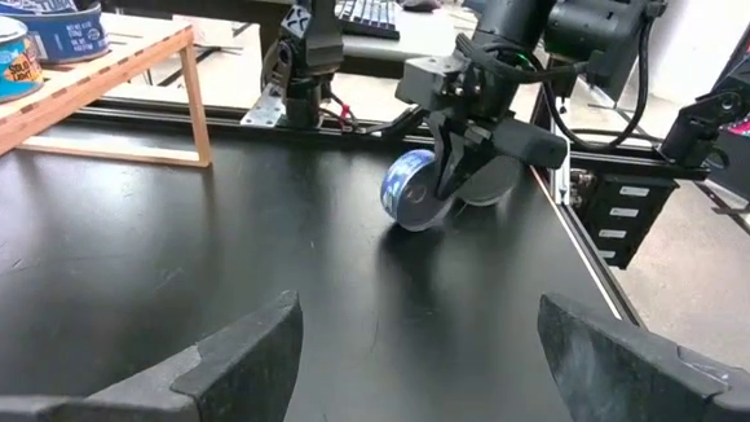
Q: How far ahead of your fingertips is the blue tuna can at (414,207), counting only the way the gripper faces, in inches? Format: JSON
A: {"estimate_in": 12.9}
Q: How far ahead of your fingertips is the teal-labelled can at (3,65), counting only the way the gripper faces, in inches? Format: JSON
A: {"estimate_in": 6.6}
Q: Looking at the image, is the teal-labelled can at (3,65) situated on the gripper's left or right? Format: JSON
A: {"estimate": "left"}
